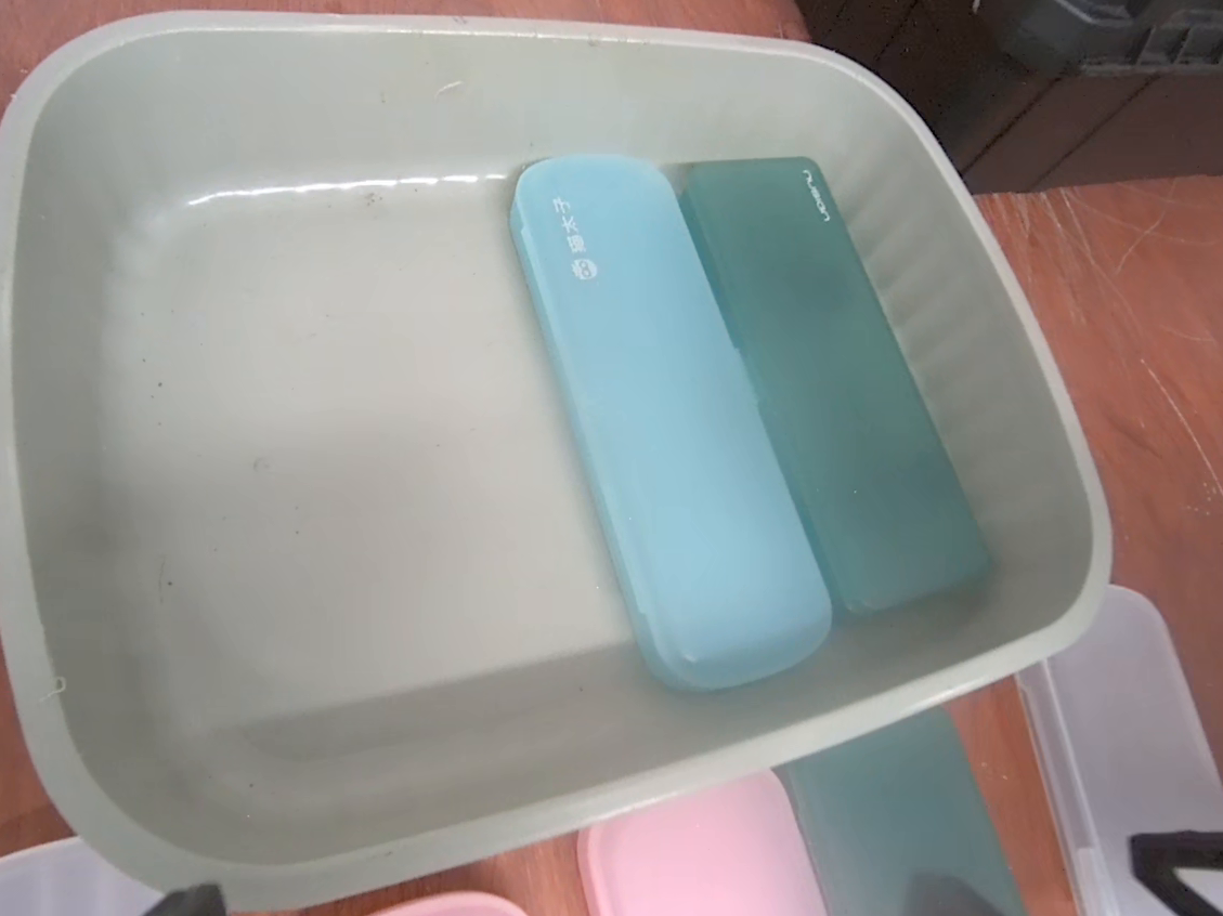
Does a leftward nudge carry the storage box at (338, 690) away from the centre or toward the centre of the image?
away from the centre
If the storage box at (338, 690) were slid sideways to the farther side edge of the photo, which edge would it reach, left or right?
right
